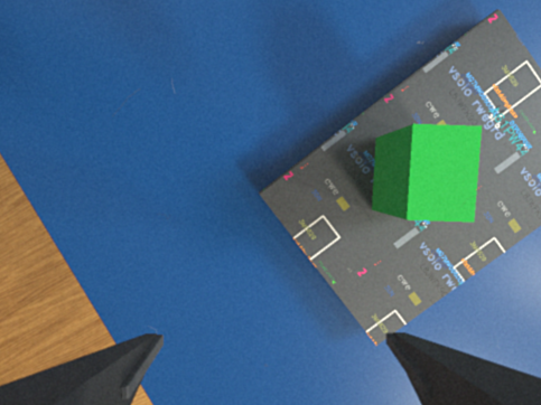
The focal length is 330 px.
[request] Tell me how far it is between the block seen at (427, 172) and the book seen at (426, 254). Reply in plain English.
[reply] A straight line from the block seen at (427, 172) to the book seen at (426, 254) would be 0.073m long.
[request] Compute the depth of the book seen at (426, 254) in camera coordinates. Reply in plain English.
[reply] From the viewpoint of this photo, the book seen at (426, 254) is 0.202m away.
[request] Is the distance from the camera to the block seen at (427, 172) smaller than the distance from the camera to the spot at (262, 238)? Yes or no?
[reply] yes
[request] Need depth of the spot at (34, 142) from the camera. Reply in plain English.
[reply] The depth of the spot at (34, 142) is 0.208m.
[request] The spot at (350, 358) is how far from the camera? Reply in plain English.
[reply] The estimated depth of the spot at (350, 358) from the camera is 0.222m.
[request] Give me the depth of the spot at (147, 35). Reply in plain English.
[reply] The spot at (147, 35) lies at roughly 0.205m from the camera.
